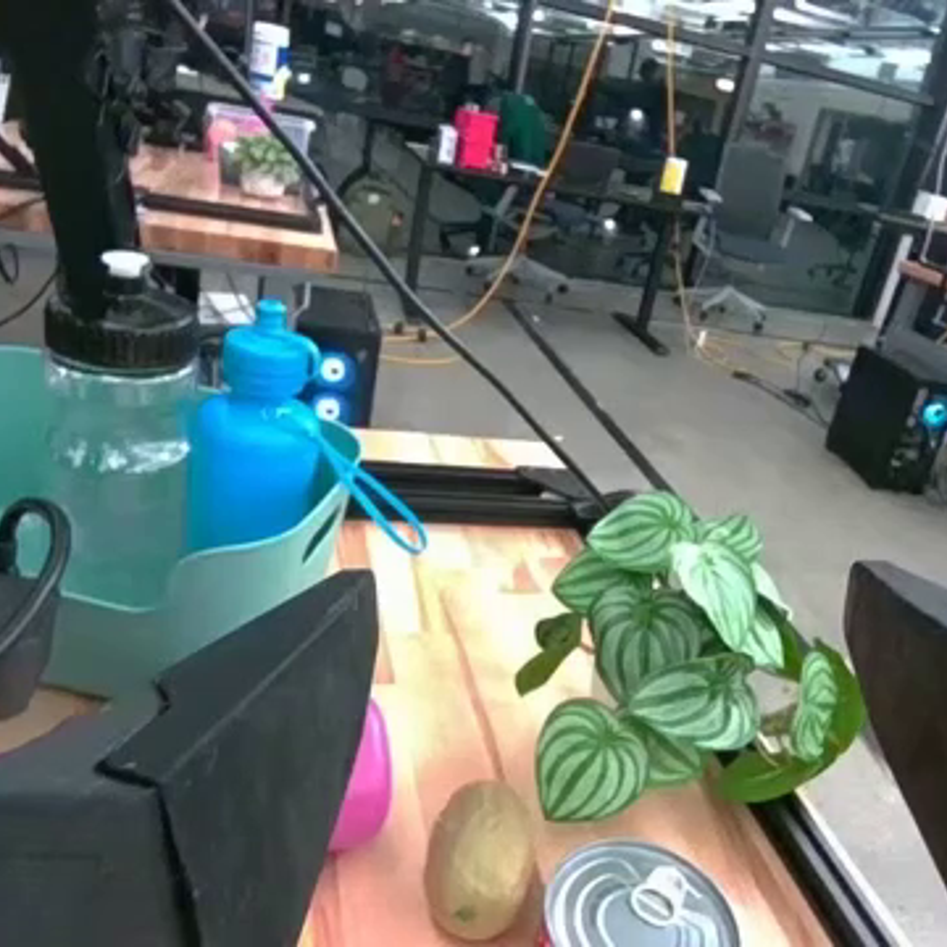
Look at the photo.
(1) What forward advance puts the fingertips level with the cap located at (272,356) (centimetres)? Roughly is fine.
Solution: Approximately 35 centimetres.
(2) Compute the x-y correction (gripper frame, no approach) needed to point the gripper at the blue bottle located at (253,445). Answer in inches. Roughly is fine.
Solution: Shift 7 inches to the left and 4 inches down.
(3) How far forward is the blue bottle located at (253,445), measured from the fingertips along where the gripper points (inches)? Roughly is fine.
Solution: Around 14 inches forward.
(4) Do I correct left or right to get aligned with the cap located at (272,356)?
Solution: Should be left.
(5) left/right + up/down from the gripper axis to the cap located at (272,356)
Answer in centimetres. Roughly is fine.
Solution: In the gripper's own frame, pointing the fingers straight at the cap located at (272,356) calls for a shift of 16 centimetres to the left and 5 centimetres down.
